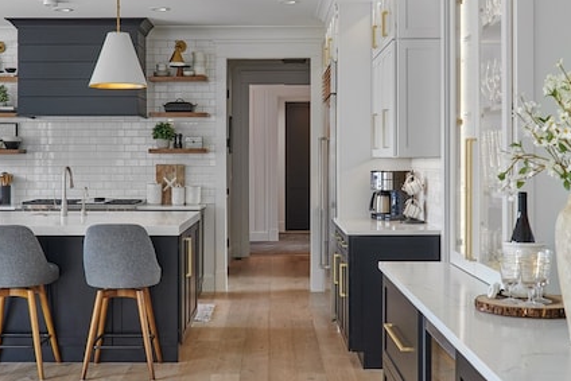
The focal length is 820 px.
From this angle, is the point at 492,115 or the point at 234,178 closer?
the point at 492,115

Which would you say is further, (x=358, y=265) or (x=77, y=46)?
(x=77, y=46)

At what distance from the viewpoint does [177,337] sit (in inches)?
205

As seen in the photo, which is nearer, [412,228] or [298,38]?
[412,228]

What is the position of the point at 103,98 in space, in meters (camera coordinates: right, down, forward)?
(-1.72, -0.86, 7.69)

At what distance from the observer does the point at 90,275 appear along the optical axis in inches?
187

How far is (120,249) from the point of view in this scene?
4.71 m

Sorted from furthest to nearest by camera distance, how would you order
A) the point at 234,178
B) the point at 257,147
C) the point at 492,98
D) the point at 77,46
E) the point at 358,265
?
1. the point at 257,147
2. the point at 234,178
3. the point at 77,46
4. the point at 358,265
5. the point at 492,98

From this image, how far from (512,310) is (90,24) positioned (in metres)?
6.25

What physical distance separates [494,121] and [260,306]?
4805 mm

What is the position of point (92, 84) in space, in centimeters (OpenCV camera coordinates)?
(-139, -77, 586)

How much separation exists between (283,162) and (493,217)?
38.4 feet

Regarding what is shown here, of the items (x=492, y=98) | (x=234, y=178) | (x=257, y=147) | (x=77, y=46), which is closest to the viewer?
(x=492, y=98)

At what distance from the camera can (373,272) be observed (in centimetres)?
509

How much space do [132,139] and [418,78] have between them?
3843 millimetres

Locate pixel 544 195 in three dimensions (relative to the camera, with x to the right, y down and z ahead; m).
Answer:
(0.80, 0.02, 2.53)

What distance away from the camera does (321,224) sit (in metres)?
8.21

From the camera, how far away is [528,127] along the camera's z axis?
2191 millimetres

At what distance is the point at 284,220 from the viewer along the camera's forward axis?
14.4 m

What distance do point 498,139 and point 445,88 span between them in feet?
2.08

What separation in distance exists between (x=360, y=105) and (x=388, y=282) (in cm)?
327

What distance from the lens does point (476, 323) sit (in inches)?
84.2

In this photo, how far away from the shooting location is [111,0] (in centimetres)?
679
